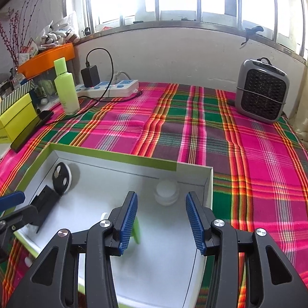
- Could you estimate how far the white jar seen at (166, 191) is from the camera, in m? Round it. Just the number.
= 0.14
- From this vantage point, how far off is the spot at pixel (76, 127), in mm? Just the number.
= 277
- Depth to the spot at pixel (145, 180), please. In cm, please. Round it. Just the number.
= 18
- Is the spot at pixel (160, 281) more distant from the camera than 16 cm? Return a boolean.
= False
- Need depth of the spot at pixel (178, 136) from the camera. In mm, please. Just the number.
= 231
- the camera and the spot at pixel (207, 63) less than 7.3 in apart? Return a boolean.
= False
